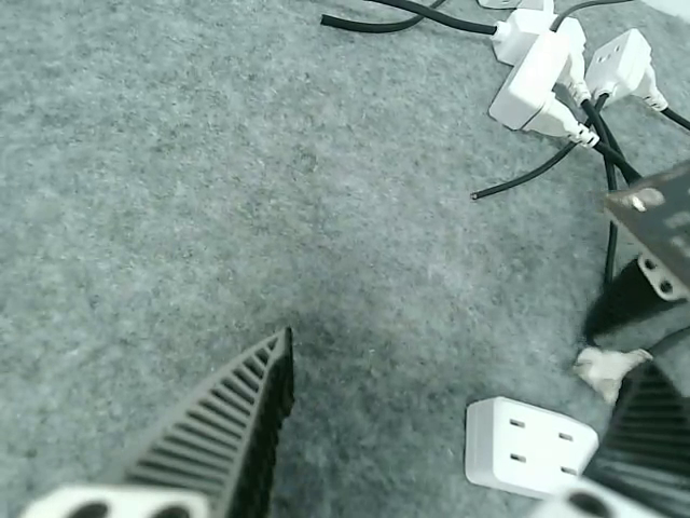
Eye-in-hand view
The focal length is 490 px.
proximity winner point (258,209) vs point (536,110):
point (258,209)
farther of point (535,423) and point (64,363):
point (535,423)
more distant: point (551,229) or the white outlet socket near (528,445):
point (551,229)
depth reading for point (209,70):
22.2 cm
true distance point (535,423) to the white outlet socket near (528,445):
0.9 cm
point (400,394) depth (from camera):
18.6 cm
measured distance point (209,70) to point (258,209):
7.5 cm
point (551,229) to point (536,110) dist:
6.4 cm
